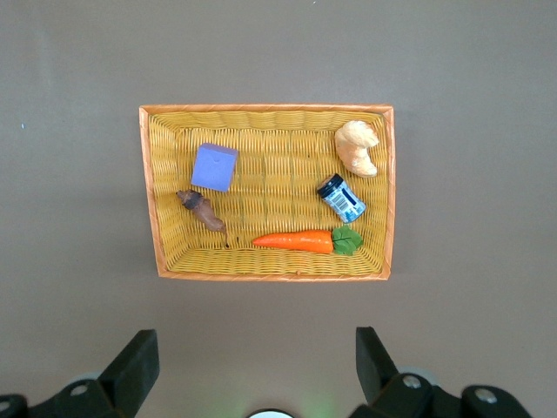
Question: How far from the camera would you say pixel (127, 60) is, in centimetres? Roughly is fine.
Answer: 56 centimetres.

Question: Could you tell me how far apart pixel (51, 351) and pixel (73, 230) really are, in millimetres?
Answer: 261 millimetres.

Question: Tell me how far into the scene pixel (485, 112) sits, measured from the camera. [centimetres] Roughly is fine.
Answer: 57 centimetres.

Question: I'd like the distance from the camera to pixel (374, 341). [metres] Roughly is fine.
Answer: 0.13 metres.

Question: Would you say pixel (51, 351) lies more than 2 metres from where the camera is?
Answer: No.

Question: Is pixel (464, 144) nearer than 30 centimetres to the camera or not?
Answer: No.

